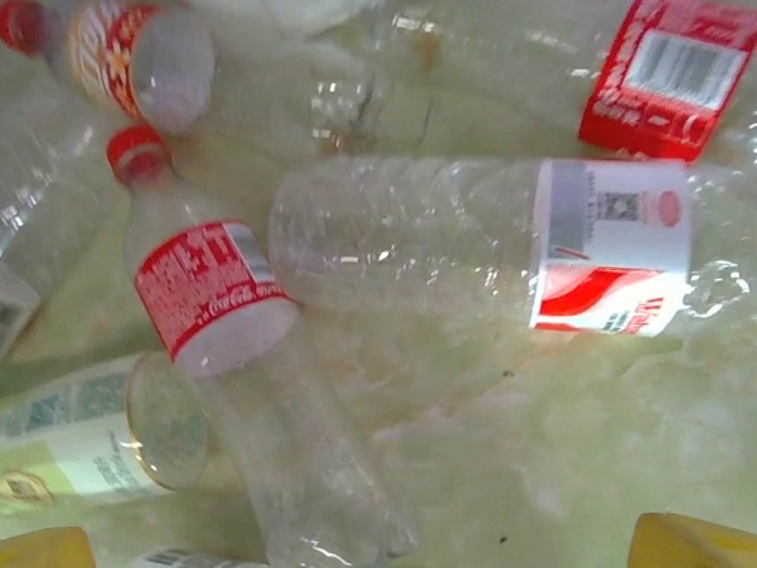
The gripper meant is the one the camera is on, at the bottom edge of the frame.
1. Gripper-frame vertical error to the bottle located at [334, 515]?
down: 3.6 in
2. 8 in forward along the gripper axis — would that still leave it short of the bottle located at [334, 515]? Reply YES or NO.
NO
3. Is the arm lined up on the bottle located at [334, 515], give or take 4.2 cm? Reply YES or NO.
NO
